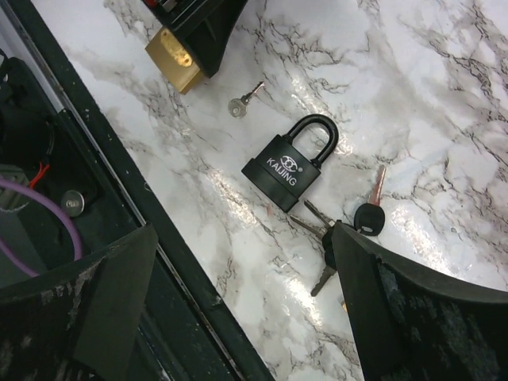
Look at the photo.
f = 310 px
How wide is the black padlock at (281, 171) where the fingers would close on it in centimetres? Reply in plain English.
Around 5.1 centimeters across.

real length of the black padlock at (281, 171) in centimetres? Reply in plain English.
It comes to about 8.7 centimeters.

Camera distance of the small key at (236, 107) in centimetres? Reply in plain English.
30.7 centimeters.

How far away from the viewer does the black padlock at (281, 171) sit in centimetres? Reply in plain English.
27.1 centimeters, roughly.

